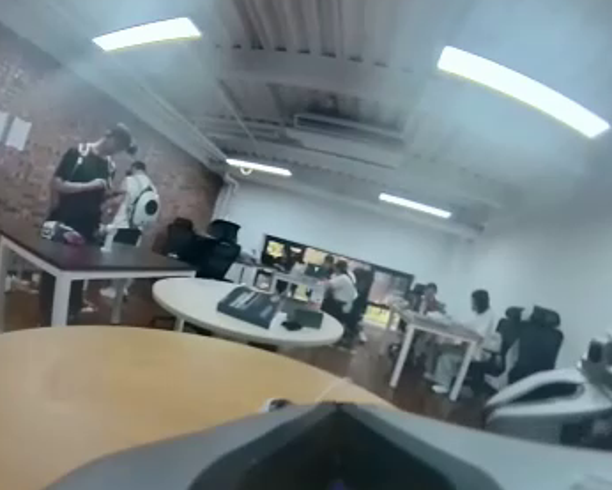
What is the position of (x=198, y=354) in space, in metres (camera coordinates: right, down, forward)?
(-0.273, 0.270, 0.618)

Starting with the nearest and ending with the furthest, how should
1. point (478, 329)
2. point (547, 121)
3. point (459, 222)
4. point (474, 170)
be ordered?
point (547, 121), point (478, 329), point (474, 170), point (459, 222)

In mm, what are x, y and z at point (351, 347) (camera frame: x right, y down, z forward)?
(616, 1418, 3482)

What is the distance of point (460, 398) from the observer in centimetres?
232.1

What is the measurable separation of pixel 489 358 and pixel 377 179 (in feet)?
11.137

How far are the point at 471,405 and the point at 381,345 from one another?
5.967ft

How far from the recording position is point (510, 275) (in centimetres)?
309.0

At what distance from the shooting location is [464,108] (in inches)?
80.50

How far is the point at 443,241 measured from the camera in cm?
462.8

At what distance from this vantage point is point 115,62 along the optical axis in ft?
7.653

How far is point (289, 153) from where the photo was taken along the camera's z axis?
449.6 cm

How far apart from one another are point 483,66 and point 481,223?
405.7cm

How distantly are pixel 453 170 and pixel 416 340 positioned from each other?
8.546 feet

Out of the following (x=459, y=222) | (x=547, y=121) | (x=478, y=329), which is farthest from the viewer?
(x=459, y=222)

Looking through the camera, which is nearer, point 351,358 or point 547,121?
point 547,121

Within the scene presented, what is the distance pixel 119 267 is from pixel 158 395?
113.1 centimetres

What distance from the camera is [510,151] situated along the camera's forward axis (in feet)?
8.811

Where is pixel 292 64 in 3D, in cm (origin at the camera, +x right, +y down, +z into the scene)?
(-14.7, -173.1, 235.8)

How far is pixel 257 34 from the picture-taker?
7.450ft

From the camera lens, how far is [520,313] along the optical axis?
2.491m

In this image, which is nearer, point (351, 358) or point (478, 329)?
point (478, 329)

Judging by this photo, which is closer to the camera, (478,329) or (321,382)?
(321,382)

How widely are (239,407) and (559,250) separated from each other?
11.375 feet
